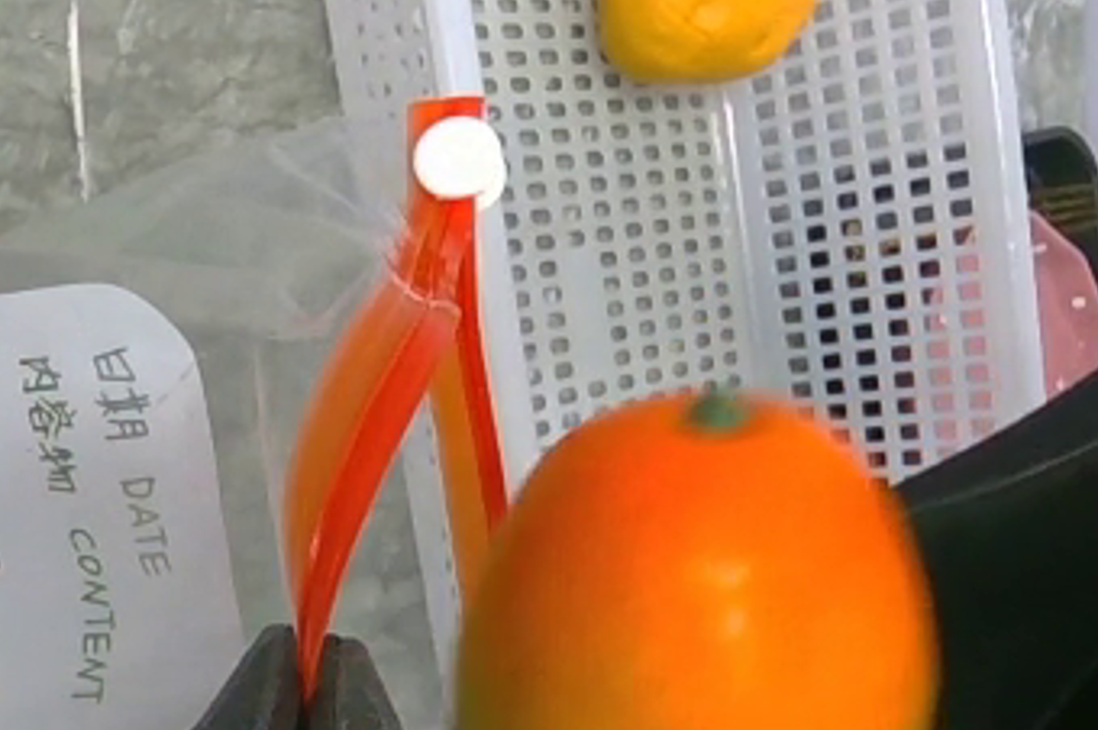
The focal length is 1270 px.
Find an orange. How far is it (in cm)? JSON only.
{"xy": [692, 696], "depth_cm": 13.0}
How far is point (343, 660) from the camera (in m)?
0.131
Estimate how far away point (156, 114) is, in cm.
38.2
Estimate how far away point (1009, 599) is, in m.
0.190
